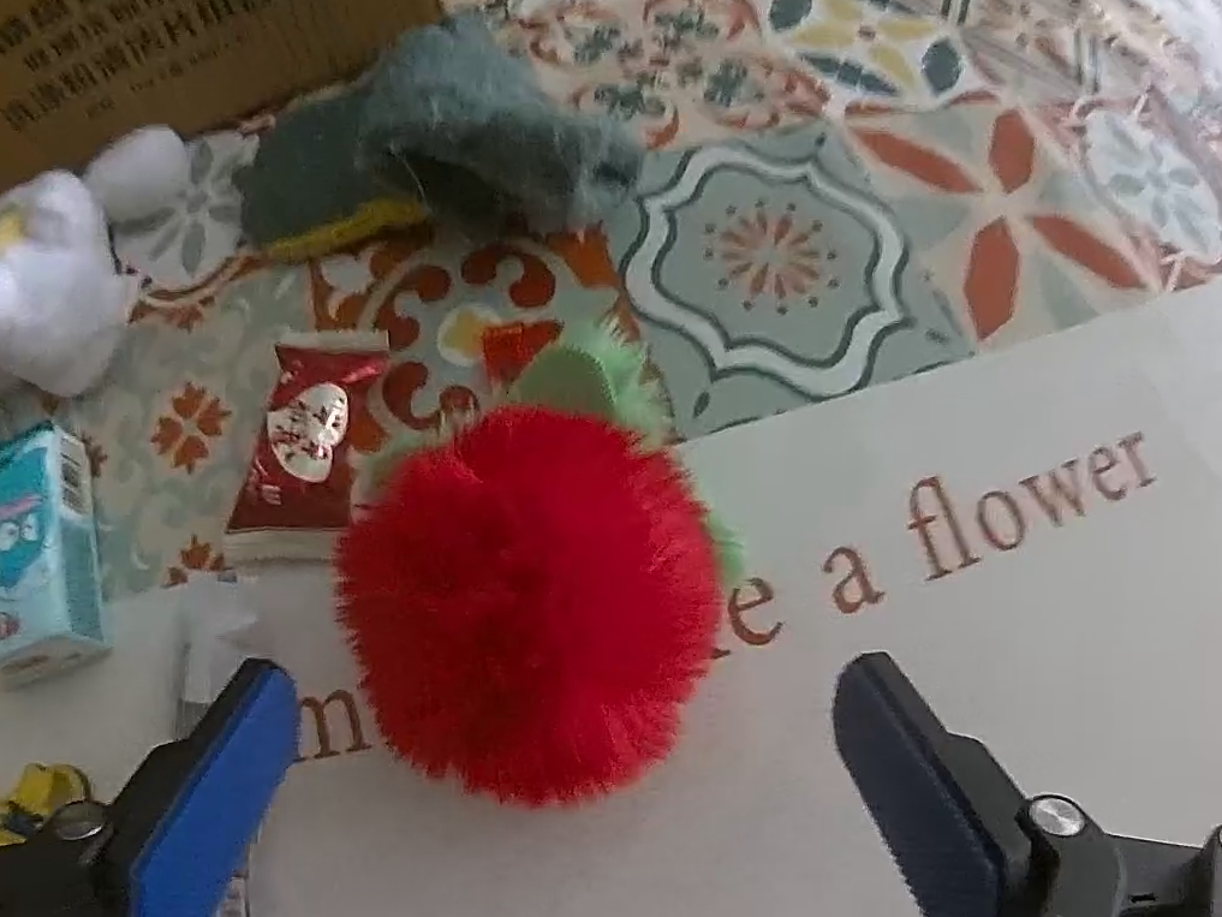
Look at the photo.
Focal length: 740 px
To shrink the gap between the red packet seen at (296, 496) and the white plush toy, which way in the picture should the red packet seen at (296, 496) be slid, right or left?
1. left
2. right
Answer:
1
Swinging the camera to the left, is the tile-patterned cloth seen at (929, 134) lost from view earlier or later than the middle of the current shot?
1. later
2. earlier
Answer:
2
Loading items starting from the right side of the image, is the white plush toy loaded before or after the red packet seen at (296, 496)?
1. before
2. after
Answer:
2
